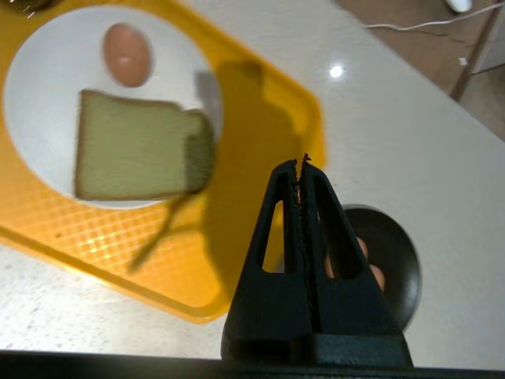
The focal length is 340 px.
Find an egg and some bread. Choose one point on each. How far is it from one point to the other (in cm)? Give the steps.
Egg: at (126, 49), depth ≈ 31.0 cm
Bread: at (144, 156), depth ≈ 33.9 cm
Gap in the image plane ≈ 9.7 cm
Depth gap = 33.9 - 31.0 = 2.9 cm
Distance = √(gap in the image plane² + depth gap²) = √(9.7² + 2.9²) = 10.1 cm
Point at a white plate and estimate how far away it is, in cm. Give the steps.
Pixel: (58, 66)
Edges: (7, 131), (201, 52)
Size in pixels = √((201 - 7)² + (131 - 52)²) = 209 px
Physical size ≈ 20.2 cm
Depth = focal length · physical size / size in pixels = 340 · 20.2 / 209 = 32.9 cm
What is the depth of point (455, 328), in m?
0.522
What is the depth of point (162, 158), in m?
0.343
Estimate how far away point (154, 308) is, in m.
0.377
